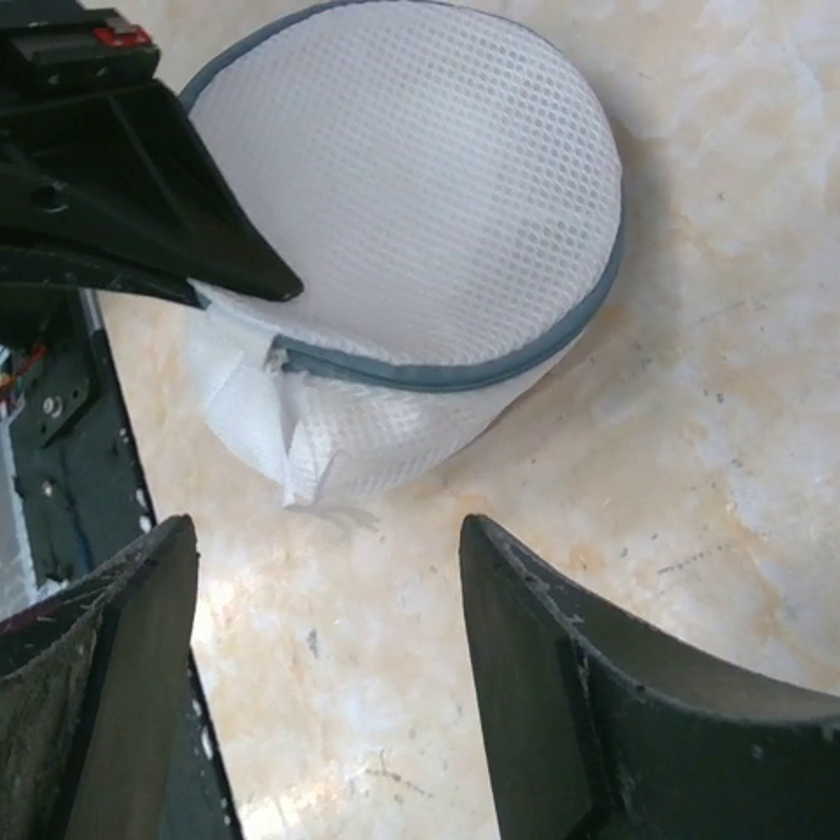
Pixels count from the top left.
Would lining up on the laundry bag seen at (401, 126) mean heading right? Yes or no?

Yes.

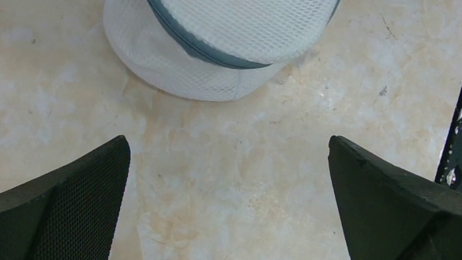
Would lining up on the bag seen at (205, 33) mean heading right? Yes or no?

No.

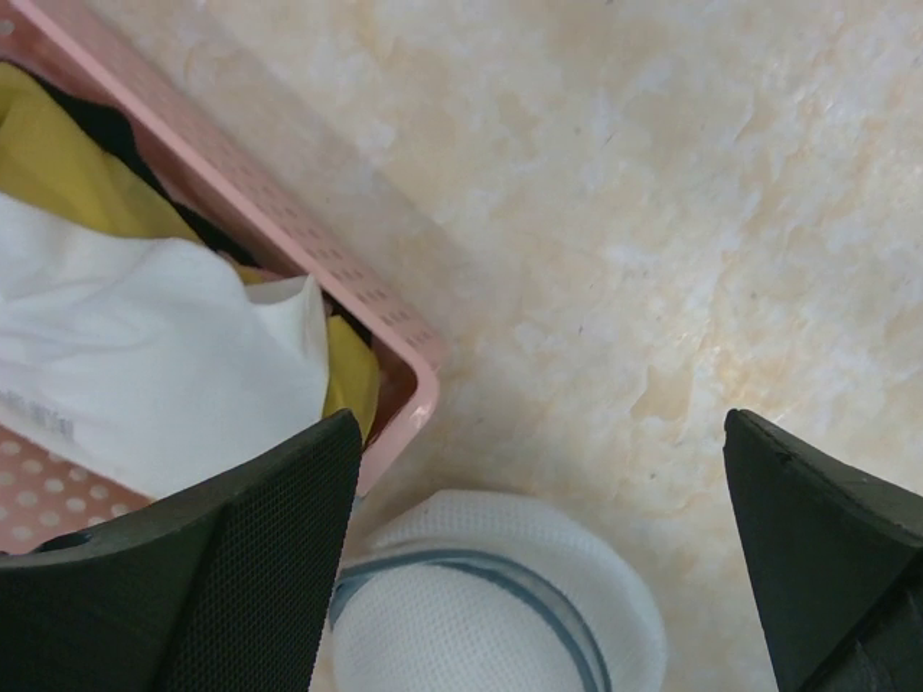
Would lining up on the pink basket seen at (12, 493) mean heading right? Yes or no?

No.

